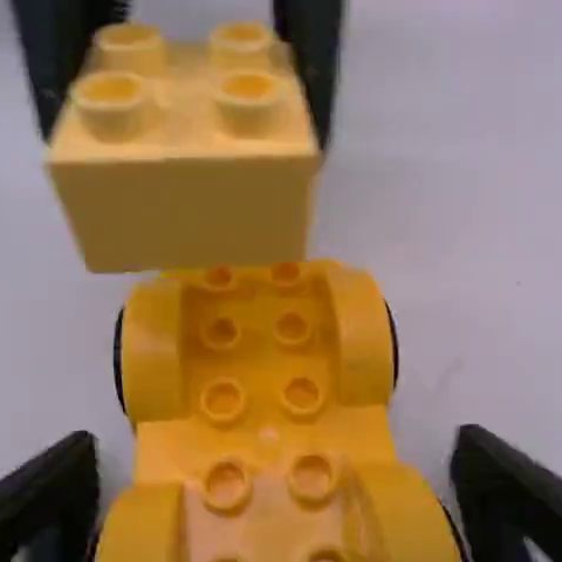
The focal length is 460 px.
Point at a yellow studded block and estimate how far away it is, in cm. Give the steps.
Location: (185, 155)
Edges: (50, 151), (314, 137)
Apparent span = √((314 - 50)² + (151 - 137)²) = 264 px
Actual span ≈ 3.1 cm
Depth = focal length × actual span / apparent span = 460 × 3.1 / 264 = 5.4 cm
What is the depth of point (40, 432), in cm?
11.2
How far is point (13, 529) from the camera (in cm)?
6.6
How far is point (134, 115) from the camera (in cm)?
5.3
